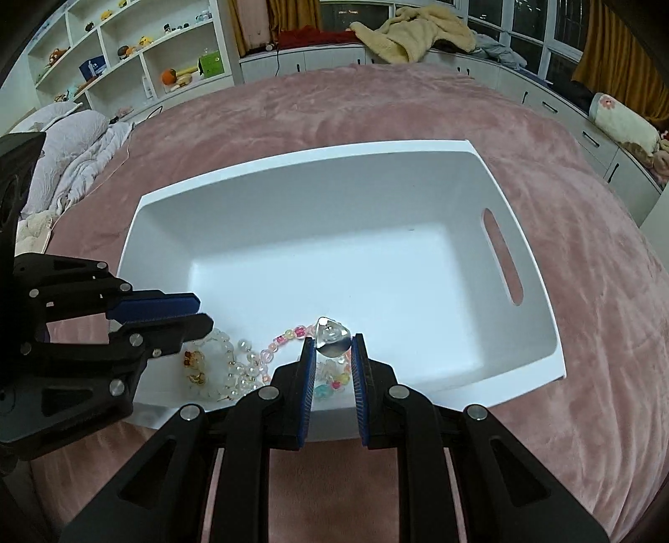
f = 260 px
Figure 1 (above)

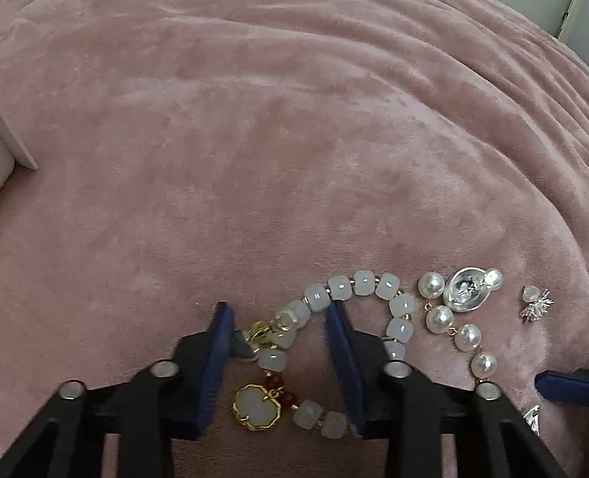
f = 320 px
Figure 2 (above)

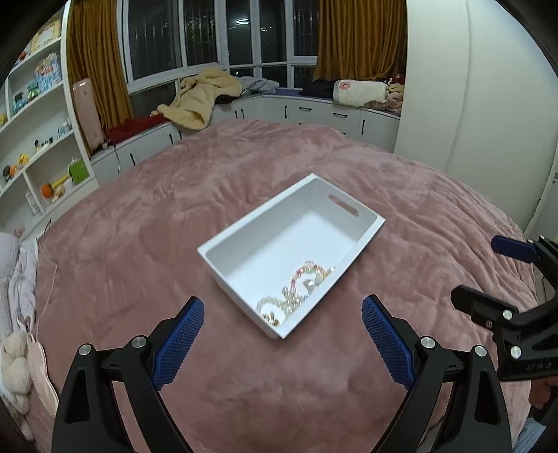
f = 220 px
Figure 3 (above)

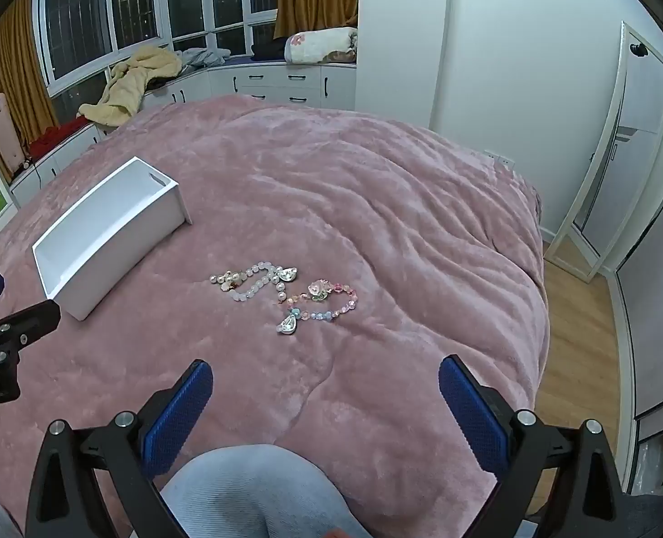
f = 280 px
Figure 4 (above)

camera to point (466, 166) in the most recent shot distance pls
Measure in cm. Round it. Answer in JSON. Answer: {"value_cm": 54}
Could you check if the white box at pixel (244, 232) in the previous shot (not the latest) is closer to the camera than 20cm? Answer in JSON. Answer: {"value": false}
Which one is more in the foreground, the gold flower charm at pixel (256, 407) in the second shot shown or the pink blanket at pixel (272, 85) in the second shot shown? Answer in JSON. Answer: {"value": "gold flower charm"}
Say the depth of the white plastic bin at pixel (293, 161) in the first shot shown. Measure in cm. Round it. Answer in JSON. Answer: {"value_cm": 17}
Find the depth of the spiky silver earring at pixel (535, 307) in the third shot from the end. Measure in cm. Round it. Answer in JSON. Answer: {"value_cm": 12}
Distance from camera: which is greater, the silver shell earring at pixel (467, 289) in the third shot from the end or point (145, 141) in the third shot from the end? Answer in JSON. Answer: {"value": "point (145, 141) in the third shot from the end"}
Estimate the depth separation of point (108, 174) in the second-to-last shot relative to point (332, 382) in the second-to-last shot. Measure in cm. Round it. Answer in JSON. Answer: {"value_cm": 78}
